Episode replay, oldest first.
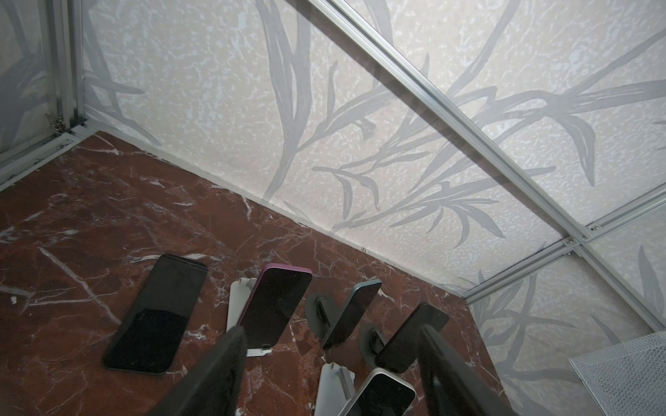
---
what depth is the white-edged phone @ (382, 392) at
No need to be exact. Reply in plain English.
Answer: The z-distance from the camera to the white-edged phone @ (382, 392) is 299 millimetres.
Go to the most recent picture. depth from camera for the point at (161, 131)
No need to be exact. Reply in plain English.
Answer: The camera is separated from the point at (161, 131) by 484 millimetres.
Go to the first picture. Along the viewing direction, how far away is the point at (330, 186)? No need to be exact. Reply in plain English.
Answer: The distance from the camera to the point at (330, 186) is 580 millimetres.
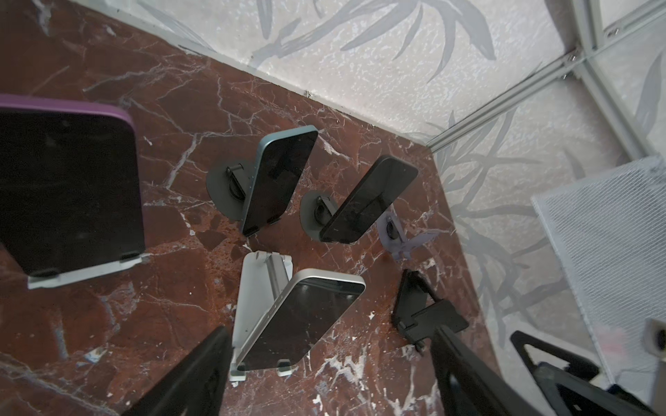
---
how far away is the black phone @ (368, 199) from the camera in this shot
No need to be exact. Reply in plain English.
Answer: The black phone @ (368, 199) sits 303 millimetres from the camera.
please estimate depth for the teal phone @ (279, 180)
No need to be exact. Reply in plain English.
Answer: In this image, the depth of the teal phone @ (279, 180) is roughly 257 millimetres.
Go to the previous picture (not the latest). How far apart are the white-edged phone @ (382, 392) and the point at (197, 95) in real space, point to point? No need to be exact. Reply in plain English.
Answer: The white-edged phone @ (382, 392) and the point at (197, 95) sit about 547 millimetres from each other.
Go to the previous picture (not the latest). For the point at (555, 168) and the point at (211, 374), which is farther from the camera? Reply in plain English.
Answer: Checking the point at (555, 168) against the point at (211, 374), the farther from the camera turns out to be the point at (555, 168).
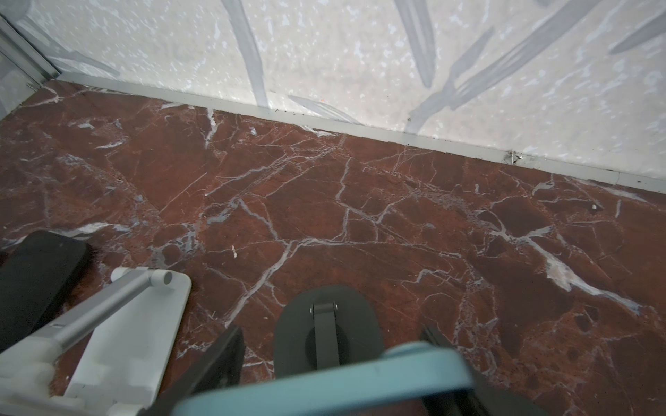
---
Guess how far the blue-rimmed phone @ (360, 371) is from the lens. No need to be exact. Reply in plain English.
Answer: The blue-rimmed phone @ (360, 371) appears at a camera distance of 51 millimetres.
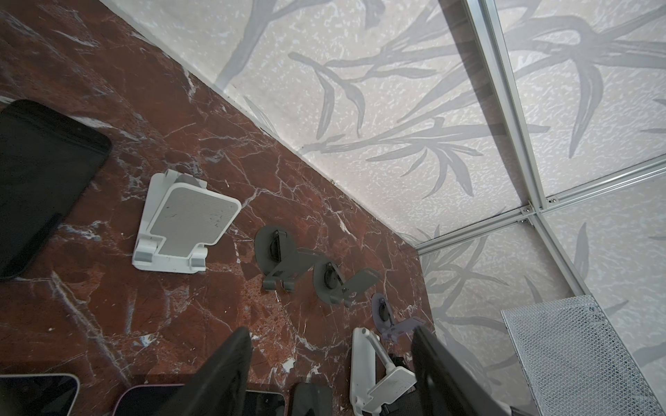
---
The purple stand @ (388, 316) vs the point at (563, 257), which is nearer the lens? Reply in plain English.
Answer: In the comparison between the purple stand @ (388, 316) and the point at (563, 257), the closer to the camera is the purple stand @ (388, 316).
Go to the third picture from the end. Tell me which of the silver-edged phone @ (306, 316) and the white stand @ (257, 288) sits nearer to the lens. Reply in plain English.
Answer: Weighing the silver-edged phone @ (306, 316) against the white stand @ (257, 288) for camera distance, the nearer is the silver-edged phone.
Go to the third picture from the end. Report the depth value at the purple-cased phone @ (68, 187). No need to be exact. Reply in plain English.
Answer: Along the camera's viewing axis, the purple-cased phone @ (68, 187) is 140 millimetres out.
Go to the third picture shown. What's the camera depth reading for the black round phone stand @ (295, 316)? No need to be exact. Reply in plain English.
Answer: Looking through the camera, the black round phone stand @ (295, 316) is about 186 millimetres away.
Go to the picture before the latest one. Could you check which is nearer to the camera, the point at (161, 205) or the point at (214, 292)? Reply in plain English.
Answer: Of the two, the point at (161, 205) and the point at (214, 292), the one nearest the camera is the point at (214, 292).
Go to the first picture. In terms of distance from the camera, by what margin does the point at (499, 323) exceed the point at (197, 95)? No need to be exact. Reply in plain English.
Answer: Behind the point at (197, 95), at a greater camera distance, sits the point at (499, 323), by 336 millimetres.
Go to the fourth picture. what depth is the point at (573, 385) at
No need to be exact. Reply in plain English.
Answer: In camera coordinates, the point at (573, 385) has a depth of 522 millimetres.
